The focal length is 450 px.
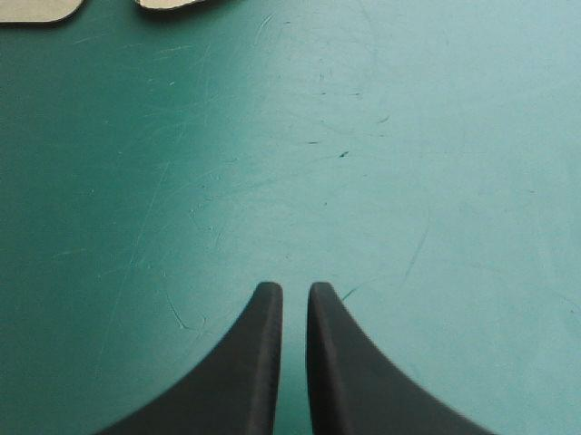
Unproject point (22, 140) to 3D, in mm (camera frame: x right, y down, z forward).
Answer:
(-147, -31, 249)

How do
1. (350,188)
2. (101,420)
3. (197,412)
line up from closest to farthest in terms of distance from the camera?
(197,412) → (101,420) → (350,188)

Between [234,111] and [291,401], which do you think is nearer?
[291,401]

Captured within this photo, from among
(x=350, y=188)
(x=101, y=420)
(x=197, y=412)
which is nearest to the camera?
(x=197, y=412)

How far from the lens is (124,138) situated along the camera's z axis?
25.1 centimetres

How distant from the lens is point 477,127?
0.849 feet

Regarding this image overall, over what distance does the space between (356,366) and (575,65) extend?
279mm

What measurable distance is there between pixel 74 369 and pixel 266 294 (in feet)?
0.478

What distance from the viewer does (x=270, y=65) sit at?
272 millimetres

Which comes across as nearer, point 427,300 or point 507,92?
point 427,300

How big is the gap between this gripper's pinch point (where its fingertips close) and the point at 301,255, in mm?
106

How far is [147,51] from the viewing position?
274 mm

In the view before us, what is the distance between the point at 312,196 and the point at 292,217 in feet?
0.053

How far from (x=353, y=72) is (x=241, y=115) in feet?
0.241

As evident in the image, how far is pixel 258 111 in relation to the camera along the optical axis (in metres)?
0.260

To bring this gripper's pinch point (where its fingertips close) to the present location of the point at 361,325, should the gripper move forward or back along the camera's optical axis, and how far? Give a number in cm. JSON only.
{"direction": "forward", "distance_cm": 9.4}

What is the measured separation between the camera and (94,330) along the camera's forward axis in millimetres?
212

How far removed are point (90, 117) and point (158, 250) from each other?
0.297ft

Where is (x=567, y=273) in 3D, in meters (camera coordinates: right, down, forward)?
(0.140, 0.039, 0.227)

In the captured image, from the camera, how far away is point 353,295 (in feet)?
0.725

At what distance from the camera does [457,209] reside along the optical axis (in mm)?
239

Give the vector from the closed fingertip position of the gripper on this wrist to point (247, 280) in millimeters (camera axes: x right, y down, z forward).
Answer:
(-22, 10, 101)

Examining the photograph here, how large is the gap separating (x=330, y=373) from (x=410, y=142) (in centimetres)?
19.7

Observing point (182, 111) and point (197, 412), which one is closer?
point (197, 412)

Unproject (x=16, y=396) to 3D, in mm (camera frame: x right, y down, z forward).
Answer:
(-122, 89, 201)

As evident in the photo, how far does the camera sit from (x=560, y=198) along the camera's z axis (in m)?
0.243

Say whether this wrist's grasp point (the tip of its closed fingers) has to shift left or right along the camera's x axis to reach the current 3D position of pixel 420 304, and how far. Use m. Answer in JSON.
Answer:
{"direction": "right", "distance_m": 0.063}
